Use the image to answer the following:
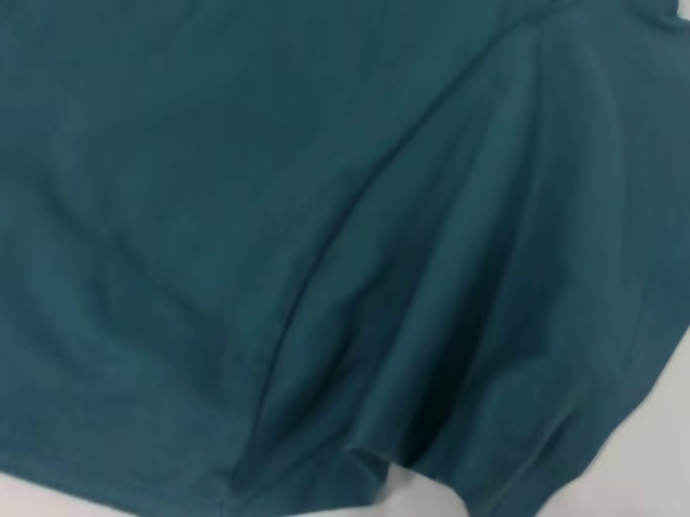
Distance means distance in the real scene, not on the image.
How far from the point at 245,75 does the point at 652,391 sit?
167 millimetres

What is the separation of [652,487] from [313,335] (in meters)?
0.118

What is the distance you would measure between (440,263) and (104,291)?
102 millimetres

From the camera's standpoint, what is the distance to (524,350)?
0.199 metres

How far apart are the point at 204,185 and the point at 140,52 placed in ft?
0.157

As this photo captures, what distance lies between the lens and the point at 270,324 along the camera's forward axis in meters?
0.198

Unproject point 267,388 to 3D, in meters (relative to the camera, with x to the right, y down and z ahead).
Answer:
(-0.025, 0.038, 0.194)

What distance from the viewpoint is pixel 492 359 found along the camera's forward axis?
20.0 cm

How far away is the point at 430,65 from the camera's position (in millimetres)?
222

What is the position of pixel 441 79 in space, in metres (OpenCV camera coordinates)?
(0.030, -0.061, 0.221)

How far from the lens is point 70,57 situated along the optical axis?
20.6cm

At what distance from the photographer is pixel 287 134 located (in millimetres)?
212

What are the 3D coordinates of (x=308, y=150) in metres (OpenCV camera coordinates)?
(-0.014, -0.036, 0.211)

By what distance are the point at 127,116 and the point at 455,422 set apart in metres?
0.138

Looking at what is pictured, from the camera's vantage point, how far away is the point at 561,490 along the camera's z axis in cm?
20.3

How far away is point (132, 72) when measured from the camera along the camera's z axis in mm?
208

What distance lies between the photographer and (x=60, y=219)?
0.196m

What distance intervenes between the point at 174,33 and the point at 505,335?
0.142 m
